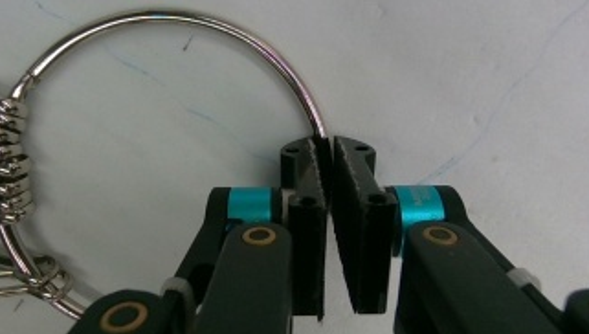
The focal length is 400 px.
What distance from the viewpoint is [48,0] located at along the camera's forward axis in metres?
0.09

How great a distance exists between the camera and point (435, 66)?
10.3 centimetres

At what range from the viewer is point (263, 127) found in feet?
0.34

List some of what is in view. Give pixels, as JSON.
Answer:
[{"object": "large metal key ring", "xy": [169, 24]}]

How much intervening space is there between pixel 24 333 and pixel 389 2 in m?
0.14

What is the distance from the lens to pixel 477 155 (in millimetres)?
109

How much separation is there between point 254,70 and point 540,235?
0.09 metres

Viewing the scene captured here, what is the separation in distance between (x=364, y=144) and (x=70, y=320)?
9.7 centimetres

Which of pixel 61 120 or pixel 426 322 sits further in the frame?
pixel 61 120

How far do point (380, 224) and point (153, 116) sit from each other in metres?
0.06

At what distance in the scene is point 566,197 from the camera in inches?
4.49

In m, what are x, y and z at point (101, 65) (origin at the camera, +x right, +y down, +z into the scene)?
(-0.048, -0.025, 0.097)

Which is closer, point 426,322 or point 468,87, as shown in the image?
point 426,322

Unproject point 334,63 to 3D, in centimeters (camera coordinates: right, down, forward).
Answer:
(1.0, -2.6, 10.1)

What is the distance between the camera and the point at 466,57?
0.10 meters

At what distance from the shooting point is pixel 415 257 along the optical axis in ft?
0.21

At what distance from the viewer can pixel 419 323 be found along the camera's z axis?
0.221 feet
